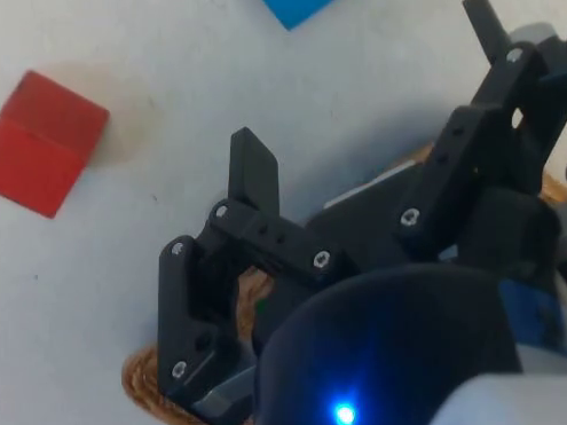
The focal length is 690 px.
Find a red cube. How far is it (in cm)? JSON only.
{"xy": [45, 133], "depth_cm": 35.7}
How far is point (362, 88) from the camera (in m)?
0.386
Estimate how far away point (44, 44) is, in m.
0.377
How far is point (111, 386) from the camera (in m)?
0.550
